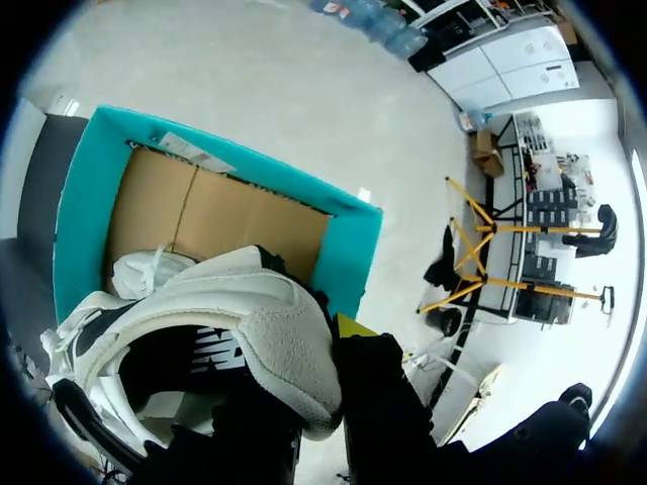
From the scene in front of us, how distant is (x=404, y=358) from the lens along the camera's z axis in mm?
1665

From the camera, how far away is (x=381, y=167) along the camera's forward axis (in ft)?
4.67

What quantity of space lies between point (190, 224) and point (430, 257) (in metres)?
1.81

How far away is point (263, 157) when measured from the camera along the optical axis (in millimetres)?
198

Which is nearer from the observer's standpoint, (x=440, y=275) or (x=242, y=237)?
(x=242, y=237)

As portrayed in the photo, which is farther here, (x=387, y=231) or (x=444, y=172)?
(x=444, y=172)

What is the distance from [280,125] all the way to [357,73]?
85.4cm

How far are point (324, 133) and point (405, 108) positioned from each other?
917 mm

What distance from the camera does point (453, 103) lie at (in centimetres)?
191.8

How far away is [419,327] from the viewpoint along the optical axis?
1706 mm

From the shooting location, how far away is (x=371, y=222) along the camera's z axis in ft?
0.92

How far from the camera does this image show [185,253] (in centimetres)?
29.2

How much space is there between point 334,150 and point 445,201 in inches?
47.71

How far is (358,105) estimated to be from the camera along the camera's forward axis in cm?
132.1

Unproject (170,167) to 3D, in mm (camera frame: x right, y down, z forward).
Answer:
(-254, -117, 270)

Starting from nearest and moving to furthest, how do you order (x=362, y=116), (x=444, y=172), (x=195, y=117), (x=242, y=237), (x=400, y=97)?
(x=242, y=237), (x=195, y=117), (x=362, y=116), (x=400, y=97), (x=444, y=172)

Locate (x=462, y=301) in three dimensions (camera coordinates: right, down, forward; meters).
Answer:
(1.525, 0.702, 1.949)

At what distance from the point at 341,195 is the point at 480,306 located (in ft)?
8.06

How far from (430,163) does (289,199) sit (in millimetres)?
1751

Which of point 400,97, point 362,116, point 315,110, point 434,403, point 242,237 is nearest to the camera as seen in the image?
point 242,237

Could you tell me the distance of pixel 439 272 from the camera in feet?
5.56

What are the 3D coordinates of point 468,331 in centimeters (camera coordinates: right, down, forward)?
(173.6, 113.3, 198.1)

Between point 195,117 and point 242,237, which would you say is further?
point 195,117
